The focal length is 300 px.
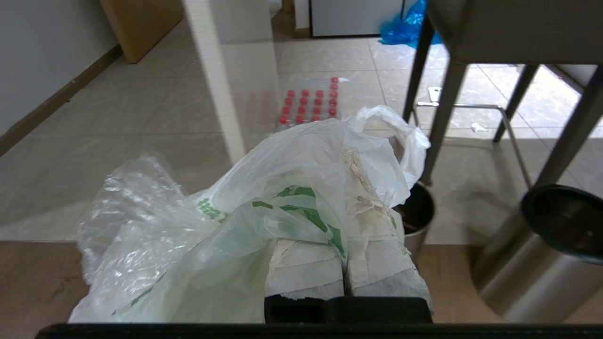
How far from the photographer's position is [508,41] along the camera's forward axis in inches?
25.59

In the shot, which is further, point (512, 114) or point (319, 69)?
point (319, 69)

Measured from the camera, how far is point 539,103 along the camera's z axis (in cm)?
153.7

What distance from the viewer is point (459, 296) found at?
83.8 cm

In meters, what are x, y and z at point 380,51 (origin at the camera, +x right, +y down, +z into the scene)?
(0.533, -0.815, 2.058)

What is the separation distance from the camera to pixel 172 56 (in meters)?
2.184

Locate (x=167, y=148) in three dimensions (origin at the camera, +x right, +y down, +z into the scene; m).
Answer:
(-0.620, -0.105, 1.393)

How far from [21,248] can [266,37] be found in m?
1.121

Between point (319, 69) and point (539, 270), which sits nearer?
point (539, 270)

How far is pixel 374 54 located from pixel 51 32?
1916mm

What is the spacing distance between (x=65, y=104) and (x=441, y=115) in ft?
6.542

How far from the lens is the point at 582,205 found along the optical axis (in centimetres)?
68.6

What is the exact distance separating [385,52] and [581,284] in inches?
69.78

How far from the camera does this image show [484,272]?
822mm

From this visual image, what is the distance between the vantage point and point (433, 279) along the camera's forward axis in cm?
87.6

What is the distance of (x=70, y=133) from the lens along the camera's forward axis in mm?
1522

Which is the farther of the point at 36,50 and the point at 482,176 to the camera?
the point at 36,50
